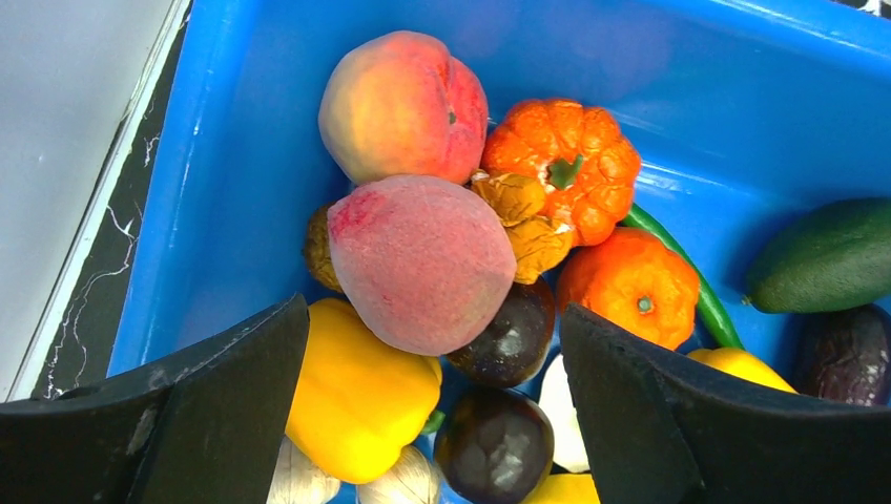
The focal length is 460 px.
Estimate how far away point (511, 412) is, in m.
0.224
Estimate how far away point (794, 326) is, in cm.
28.0
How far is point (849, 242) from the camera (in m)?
0.233
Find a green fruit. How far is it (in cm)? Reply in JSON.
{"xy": [821, 268], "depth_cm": 23.7}
